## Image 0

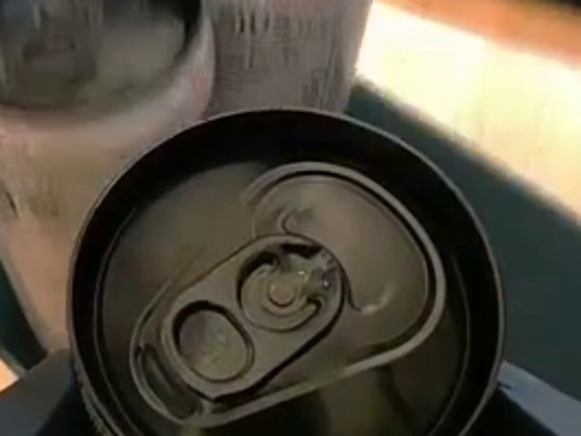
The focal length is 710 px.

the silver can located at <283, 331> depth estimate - 9 cm
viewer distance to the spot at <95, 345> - 9 cm
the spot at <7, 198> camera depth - 13 cm
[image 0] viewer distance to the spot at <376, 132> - 10 cm
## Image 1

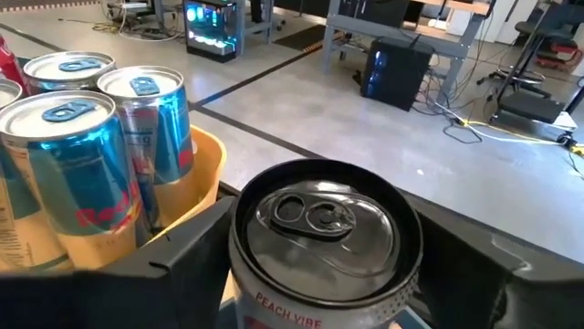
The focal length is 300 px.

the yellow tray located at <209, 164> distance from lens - 24 cm
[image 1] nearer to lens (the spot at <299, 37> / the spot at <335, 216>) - The spot at <335, 216>
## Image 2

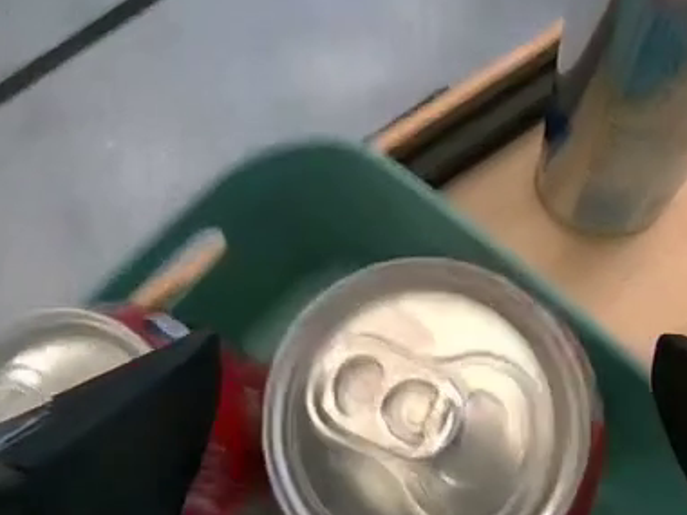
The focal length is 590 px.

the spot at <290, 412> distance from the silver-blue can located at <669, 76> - 12 cm
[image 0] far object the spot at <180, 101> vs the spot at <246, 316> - The spot at <180, 101>
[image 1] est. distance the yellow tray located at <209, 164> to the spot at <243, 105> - 210 cm
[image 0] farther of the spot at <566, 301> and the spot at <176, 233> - The spot at <566, 301>
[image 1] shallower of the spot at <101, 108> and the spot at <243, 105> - The spot at <101, 108>
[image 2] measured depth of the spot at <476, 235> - 16 cm
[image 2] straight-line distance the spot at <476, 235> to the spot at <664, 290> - 10 cm
